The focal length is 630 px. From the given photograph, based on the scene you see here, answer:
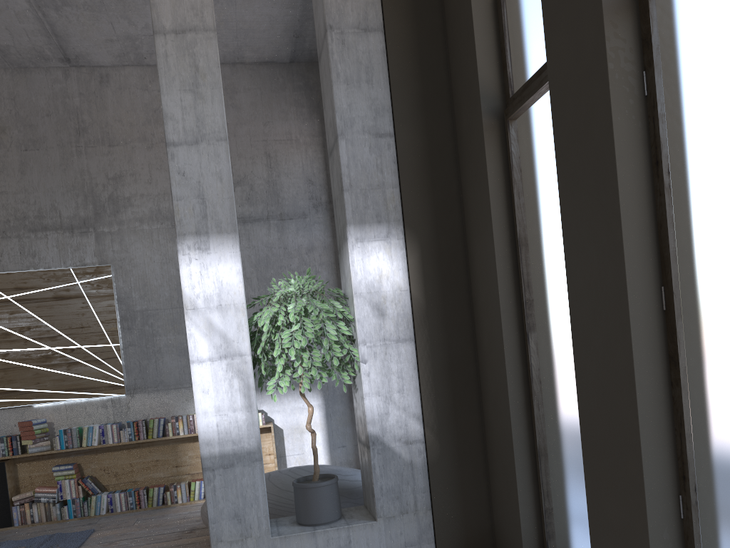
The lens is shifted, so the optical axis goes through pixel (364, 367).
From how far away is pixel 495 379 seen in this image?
4.22m

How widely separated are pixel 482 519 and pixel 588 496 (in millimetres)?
1473

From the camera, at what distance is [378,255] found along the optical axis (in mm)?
4378

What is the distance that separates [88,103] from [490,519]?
6.41 metres

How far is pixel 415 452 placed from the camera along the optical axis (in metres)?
4.45

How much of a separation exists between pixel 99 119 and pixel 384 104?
4417 mm

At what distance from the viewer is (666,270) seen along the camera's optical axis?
2.66 meters

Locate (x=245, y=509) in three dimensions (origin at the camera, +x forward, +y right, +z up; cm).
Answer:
(424, -81, -96)

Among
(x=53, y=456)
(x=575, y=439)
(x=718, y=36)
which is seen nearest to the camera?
(x=718, y=36)

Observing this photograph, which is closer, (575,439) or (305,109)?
(575,439)

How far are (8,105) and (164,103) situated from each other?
164 inches

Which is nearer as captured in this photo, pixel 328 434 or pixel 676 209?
pixel 676 209

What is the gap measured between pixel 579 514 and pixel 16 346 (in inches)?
248

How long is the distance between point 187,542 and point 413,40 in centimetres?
451

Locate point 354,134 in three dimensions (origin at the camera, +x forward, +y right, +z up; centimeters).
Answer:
(434, -7, 162)

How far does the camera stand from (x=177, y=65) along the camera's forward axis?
4.12m

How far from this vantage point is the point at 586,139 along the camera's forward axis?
2846 mm

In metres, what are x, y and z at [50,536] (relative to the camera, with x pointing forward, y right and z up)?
(6.29, -3.16, -1.69)

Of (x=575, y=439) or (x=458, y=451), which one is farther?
(x=458, y=451)

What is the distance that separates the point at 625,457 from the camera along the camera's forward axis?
281 centimetres

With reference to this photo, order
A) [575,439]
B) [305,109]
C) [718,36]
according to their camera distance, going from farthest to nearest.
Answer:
[305,109] → [575,439] → [718,36]

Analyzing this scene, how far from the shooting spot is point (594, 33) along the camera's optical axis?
106 inches

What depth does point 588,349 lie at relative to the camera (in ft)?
9.90
